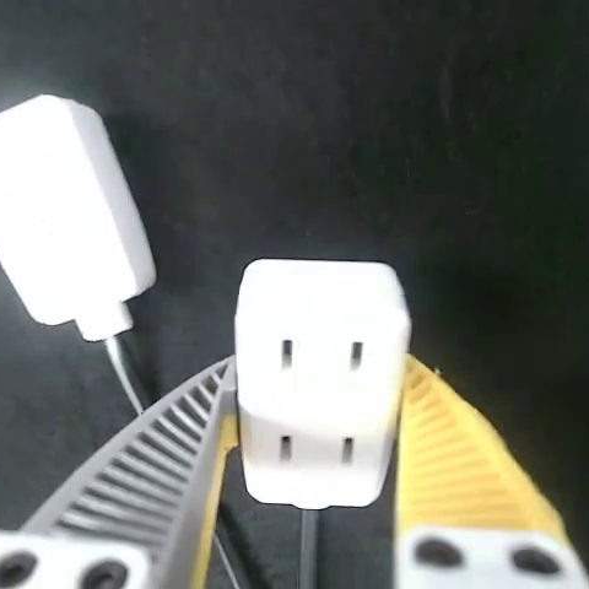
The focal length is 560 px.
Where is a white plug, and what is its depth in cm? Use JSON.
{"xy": [41, 171], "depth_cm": 13.1}
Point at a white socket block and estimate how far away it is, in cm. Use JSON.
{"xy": [320, 325], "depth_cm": 9.8}
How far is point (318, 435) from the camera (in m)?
0.110
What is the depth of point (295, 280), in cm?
10.6
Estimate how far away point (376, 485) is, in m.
0.116
